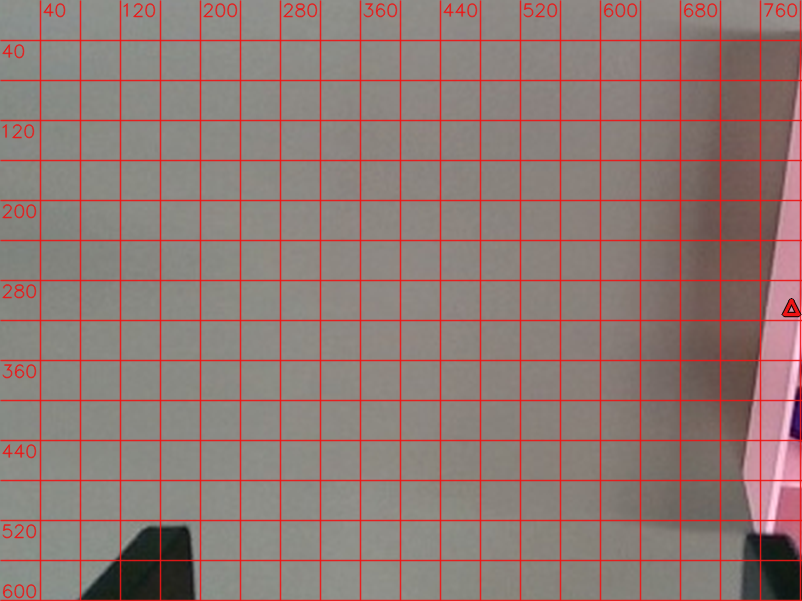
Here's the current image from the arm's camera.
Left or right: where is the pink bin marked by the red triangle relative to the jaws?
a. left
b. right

b

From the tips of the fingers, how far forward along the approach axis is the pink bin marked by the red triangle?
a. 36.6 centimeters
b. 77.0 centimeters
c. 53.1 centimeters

a

